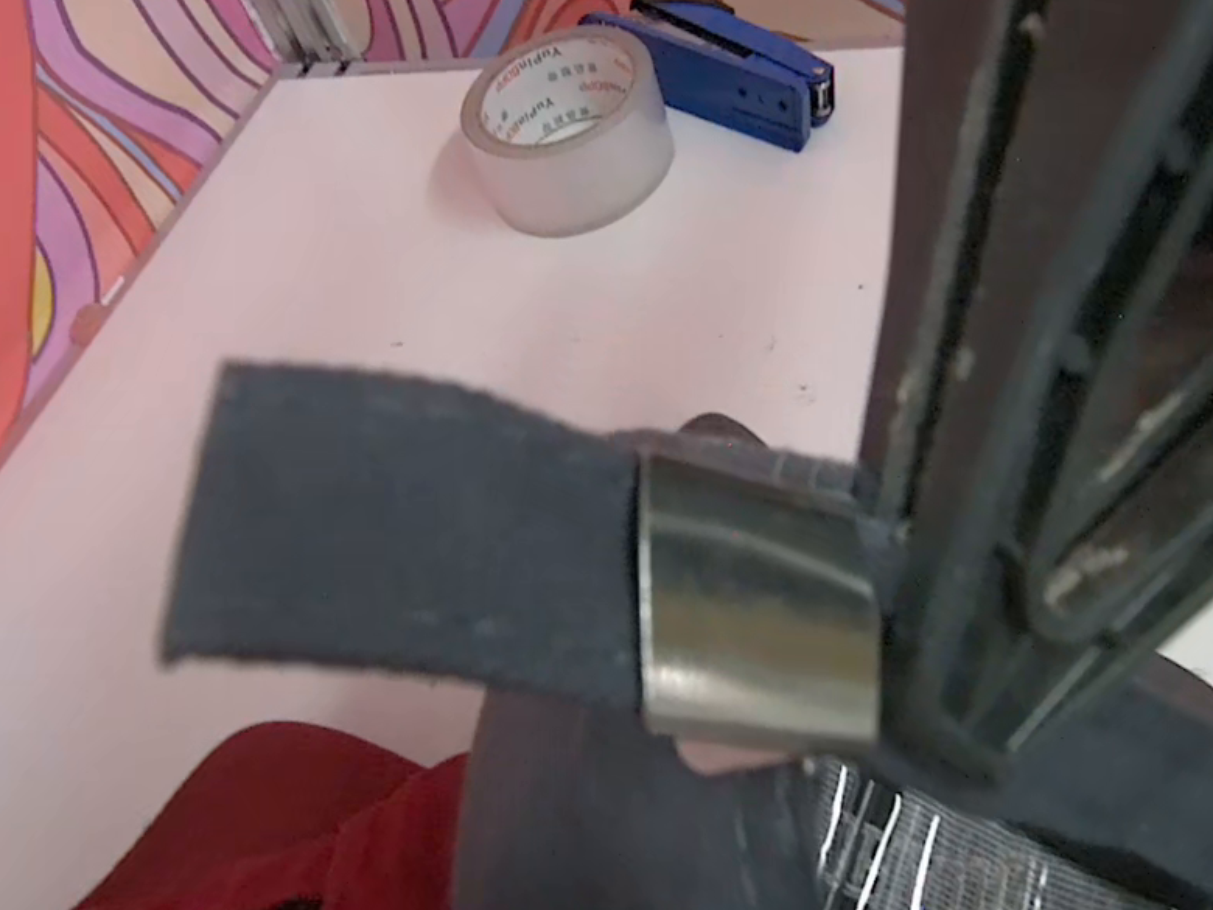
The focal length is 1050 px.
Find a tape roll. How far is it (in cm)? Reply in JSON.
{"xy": [563, 103], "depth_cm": 53.2}
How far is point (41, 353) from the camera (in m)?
0.560
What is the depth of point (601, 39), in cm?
52.7
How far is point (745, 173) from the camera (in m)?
0.511
